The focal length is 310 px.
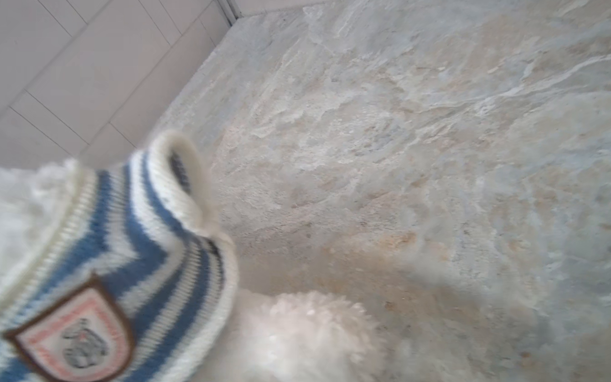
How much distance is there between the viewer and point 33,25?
1.753ft

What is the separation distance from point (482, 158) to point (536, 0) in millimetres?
221

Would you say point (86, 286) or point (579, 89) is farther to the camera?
point (579, 89)

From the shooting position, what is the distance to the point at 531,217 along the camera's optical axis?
26.1 centimetres

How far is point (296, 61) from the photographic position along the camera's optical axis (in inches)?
21.74

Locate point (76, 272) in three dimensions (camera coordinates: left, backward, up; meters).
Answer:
(0.083, -0.103, -0.027)

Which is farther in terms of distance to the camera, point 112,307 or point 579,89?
point 579,89

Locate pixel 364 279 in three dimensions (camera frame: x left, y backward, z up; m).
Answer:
(-0.053, -0.278, -0.078)

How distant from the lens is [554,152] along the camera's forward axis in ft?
0.945

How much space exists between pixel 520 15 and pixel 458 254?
0.972ft

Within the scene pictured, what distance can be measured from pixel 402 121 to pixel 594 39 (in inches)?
7.05

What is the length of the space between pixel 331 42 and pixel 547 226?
40.7 cm

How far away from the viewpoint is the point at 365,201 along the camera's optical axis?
0.330 m

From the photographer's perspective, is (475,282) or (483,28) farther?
(483,28)

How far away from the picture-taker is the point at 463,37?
423 mm

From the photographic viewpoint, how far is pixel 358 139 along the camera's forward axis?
0.387 meters

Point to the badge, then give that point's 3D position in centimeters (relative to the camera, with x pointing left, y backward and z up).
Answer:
[74,343], at (8.5, -9.9, -5.2)

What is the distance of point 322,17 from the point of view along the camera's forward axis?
603mm
